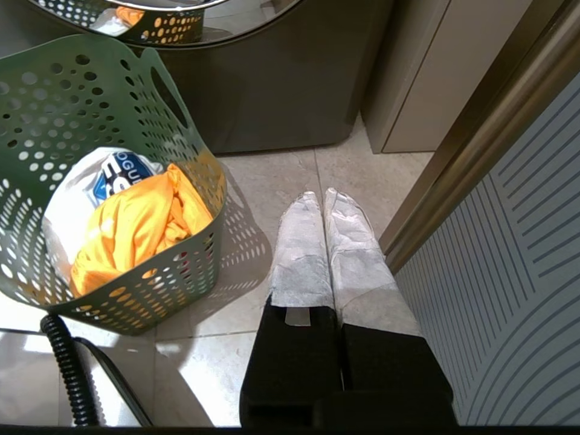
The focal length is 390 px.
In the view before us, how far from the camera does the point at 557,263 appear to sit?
31.2cm

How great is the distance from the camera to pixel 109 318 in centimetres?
52.4

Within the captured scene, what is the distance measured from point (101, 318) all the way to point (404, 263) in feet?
1.441

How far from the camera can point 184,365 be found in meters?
0.665

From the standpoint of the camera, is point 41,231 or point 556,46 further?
point 41,231

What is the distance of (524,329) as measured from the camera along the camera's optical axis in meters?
0.360

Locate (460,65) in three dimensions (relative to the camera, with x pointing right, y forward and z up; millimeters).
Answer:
(306, 696, 272)

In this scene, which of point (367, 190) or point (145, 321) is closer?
point (145, 321)

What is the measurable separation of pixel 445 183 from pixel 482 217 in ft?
0.166

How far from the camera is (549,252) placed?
1.044 feet

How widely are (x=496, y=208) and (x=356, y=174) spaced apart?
52.5 centimetres

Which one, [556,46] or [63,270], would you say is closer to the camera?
[556,46]

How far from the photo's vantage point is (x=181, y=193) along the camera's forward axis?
0.650 m

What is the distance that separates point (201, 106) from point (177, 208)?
0.212 metres

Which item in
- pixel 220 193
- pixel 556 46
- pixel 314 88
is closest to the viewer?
pixel 556 46

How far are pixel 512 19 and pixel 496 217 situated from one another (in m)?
0.422

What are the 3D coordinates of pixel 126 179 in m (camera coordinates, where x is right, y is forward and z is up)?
(-0.275, 0.660, 0.065)

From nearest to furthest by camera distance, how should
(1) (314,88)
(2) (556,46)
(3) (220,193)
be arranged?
(2) (556,46) < (3) (220,193) < (1) (314,88)

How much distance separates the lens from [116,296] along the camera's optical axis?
475 millimetres

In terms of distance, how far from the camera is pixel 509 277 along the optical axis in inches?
14.72

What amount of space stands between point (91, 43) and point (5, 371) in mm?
454

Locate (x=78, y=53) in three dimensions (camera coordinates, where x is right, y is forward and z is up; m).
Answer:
(-0.320, 0.589, 0.248)

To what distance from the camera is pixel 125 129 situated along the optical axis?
729 mm
